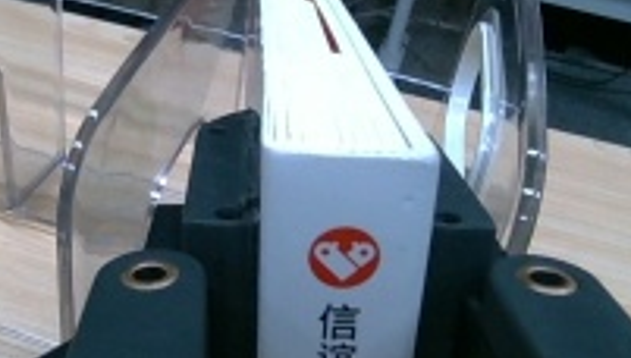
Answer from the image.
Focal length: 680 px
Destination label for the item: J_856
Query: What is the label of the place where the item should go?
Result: The item should go to J_856.
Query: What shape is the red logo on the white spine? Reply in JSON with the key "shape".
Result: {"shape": "circle"}
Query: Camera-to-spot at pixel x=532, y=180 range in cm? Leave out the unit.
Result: 9.9
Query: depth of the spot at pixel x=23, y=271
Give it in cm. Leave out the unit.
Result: 25.6
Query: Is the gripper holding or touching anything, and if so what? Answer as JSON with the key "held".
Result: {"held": "white book"}
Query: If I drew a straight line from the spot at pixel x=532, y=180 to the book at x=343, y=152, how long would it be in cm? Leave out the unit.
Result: 4.1
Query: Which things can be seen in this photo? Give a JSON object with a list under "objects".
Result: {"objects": ["white book", "dark gripper jaws", "clear plastic panels", "light wood surface"]}
